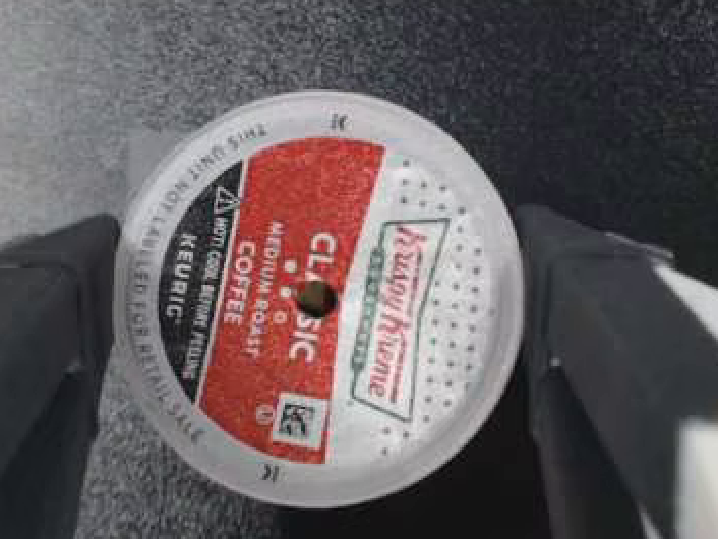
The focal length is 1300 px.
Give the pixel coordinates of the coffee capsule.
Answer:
[316, 300]

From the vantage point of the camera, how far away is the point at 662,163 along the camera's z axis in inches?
7.52

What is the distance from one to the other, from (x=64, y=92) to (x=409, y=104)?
0.053 m

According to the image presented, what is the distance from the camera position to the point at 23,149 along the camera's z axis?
0.196 metres

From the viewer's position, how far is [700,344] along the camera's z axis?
0.085m

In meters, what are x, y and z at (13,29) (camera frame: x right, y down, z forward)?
(-0.053, -0.037, 0.197)

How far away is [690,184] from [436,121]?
0.125ft

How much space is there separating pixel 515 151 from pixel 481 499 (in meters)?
0.051

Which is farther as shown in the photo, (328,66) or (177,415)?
(328,66)

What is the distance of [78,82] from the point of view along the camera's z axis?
0.642ft

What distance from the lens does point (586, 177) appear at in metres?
0.191

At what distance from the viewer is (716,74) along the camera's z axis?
19.1 centimetres

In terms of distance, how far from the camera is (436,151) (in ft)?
0.420

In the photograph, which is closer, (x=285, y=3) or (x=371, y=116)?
(x=371, y=116)

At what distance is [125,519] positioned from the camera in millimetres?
192

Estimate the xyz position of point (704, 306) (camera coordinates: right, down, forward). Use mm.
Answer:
(25, 3, 93)

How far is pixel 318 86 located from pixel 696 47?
0.183ft
